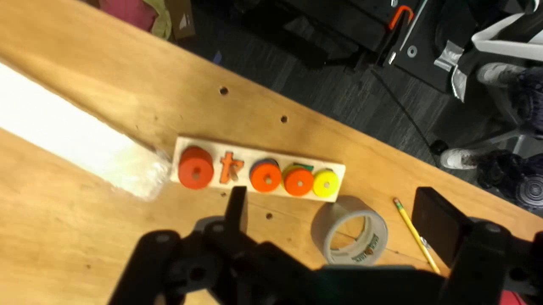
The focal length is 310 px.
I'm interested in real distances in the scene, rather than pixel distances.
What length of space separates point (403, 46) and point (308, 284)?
55.1 cm

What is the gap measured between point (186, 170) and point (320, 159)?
0.582 ft

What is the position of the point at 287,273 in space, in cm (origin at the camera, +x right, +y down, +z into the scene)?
(0.4, 3.3, 8.5)

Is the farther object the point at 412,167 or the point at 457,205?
the point at 457,205

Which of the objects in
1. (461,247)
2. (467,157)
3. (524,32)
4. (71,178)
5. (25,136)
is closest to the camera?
(461,247)

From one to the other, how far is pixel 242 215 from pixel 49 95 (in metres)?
0.269

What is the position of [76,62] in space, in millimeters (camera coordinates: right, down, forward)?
(-200, -94, 315)

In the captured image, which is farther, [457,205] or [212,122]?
[457,205]

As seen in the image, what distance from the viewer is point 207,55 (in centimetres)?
118.9

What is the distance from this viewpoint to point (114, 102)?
33.3cm

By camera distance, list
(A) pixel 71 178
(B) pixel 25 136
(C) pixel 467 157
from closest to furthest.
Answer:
1. (B) pixel 25 136
2. (A) pixel 71 178
3. (C) pixel 467 157

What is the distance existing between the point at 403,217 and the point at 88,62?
449mm

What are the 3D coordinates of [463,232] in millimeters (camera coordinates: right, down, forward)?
(75, 31, 123)

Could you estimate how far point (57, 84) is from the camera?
0.316 meters

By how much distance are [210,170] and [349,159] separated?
19.4cm

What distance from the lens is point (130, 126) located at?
1.126 ft

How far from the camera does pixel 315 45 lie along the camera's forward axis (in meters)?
1.271

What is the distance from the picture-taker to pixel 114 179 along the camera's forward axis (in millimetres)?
335

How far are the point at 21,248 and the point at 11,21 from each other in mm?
241

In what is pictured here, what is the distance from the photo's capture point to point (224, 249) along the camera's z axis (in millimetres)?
103

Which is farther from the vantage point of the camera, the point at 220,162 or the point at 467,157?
the point at 467,157

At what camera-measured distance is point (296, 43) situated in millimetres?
1248

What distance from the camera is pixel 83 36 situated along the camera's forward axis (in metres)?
0.311
